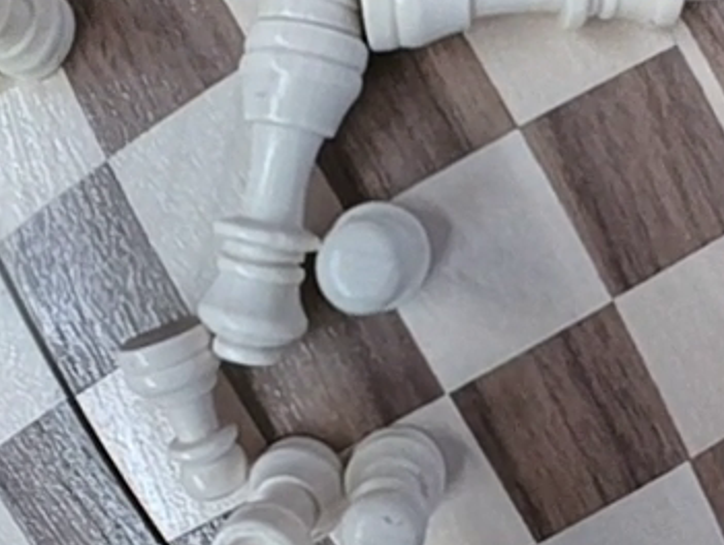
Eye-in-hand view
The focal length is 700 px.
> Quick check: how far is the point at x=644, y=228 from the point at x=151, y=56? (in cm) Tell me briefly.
8.4 cm or so.
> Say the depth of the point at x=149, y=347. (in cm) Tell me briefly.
9.6 cm.
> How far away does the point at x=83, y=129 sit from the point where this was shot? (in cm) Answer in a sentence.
That's 11.2 cm.
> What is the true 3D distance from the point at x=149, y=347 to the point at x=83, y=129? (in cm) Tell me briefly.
About 4.2 cm apart.
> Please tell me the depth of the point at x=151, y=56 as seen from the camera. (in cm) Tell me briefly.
10.9 cm or so.
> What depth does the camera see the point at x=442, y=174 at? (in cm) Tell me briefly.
Estimated at 10.5 cm.
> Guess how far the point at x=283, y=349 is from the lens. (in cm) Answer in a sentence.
I'd say 10.1 cm.
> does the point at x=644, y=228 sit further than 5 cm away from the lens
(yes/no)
yes
